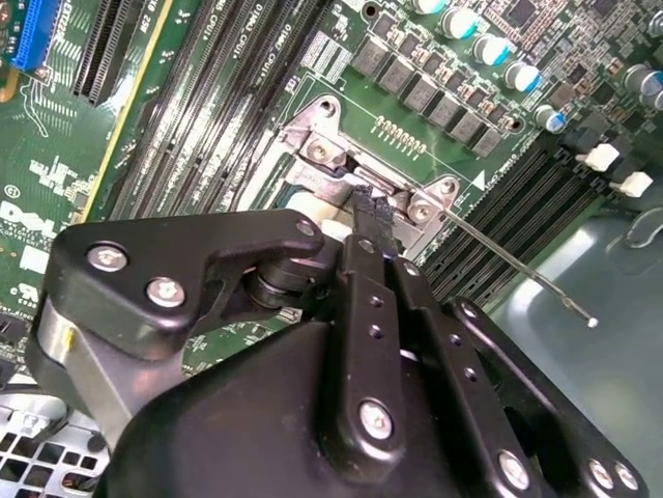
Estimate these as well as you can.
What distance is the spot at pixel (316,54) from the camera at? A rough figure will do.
Around 5 inches.
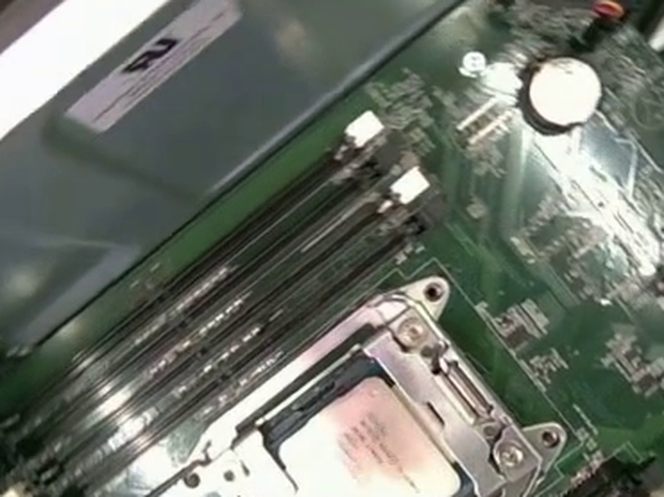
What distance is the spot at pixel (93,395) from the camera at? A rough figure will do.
Around 8 inches.
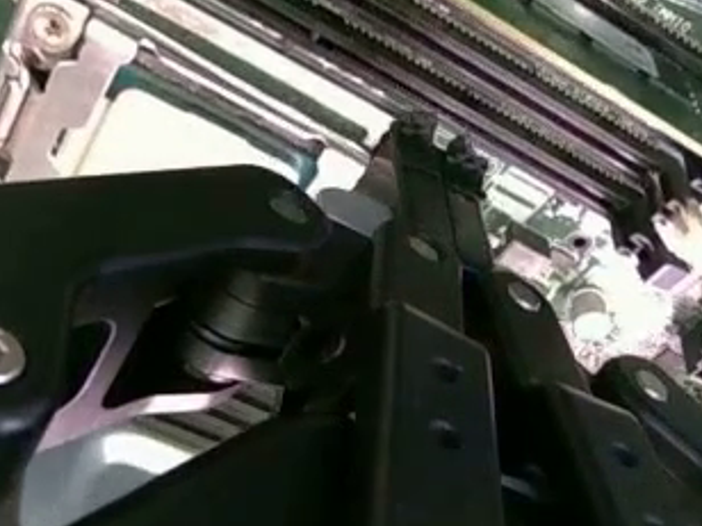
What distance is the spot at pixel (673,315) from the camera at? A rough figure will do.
Around 8 inches.
